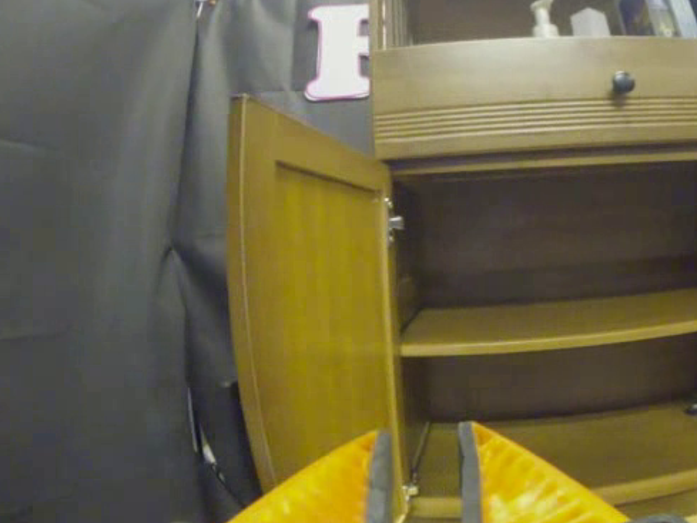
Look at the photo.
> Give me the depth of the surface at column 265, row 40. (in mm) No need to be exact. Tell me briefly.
1184 millimetres.
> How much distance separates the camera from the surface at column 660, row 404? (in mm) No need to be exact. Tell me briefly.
I'd say 704 millimetres.
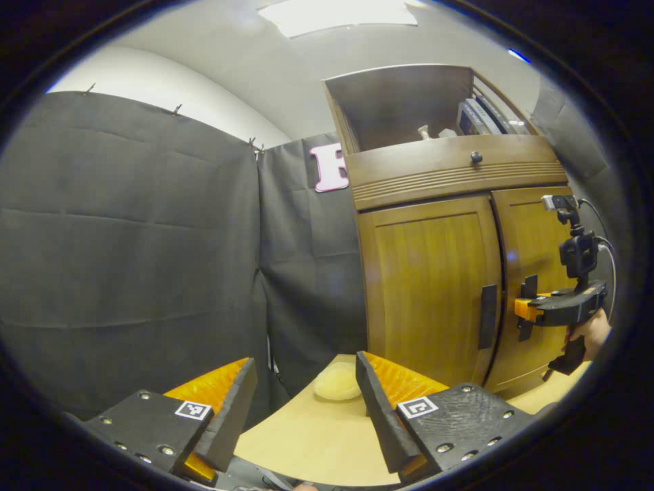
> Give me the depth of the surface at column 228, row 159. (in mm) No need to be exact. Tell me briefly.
1125 millimetres.
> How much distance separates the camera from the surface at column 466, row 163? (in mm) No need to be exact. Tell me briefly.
I'd say 297 millimetres.
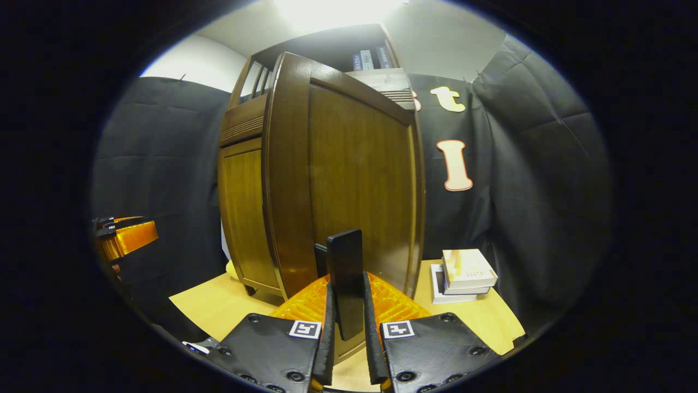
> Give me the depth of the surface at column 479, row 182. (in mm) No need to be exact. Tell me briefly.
768 millimetres.
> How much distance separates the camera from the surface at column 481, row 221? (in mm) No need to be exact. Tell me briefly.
I'd say 746 millimetres.
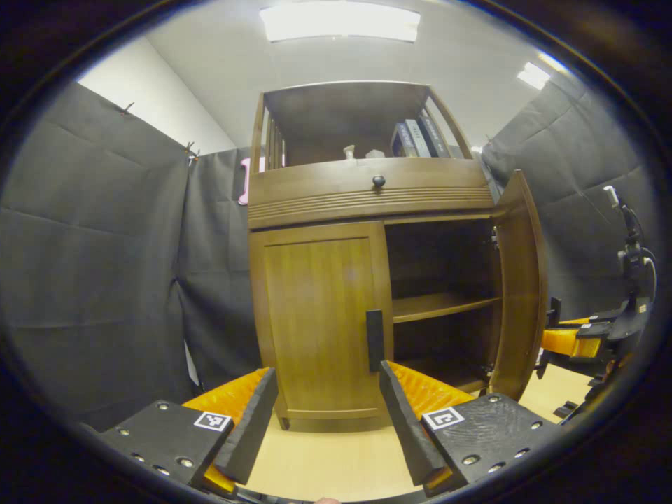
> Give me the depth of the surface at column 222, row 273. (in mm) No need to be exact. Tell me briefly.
823 millimetres.
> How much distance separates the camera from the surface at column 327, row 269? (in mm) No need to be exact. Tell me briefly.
I'd say 372 millimetres.
